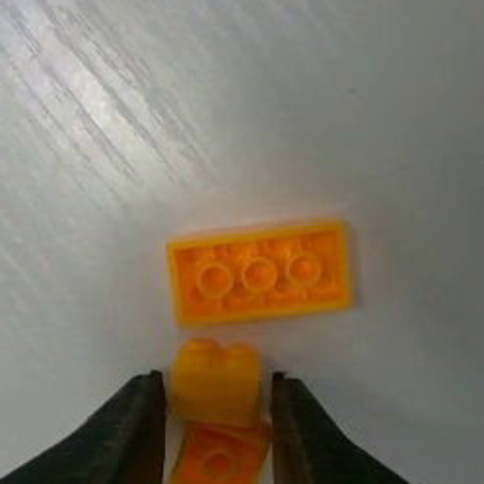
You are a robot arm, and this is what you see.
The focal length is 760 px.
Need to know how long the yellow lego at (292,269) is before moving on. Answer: approximately 32mm
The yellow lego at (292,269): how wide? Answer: approximately 16mm
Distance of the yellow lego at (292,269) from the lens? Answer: approximately 140mm
